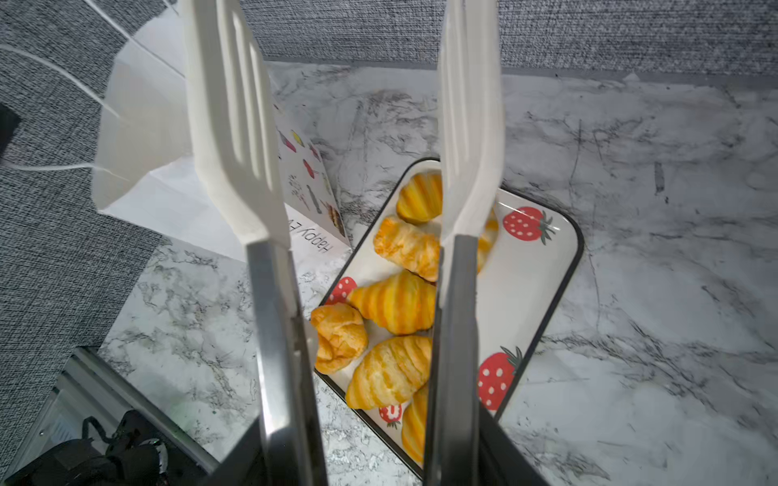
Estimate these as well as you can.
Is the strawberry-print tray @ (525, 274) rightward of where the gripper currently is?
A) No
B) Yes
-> B
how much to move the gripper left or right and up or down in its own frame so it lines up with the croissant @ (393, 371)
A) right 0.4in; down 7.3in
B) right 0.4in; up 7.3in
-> A
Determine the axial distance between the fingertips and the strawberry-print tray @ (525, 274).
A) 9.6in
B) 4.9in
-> A
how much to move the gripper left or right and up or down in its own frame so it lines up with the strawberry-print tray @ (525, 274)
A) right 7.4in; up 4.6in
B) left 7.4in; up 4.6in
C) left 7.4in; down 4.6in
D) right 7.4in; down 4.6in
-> D
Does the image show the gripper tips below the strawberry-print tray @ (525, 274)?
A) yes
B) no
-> A
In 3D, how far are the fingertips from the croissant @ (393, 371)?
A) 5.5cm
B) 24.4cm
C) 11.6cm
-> B
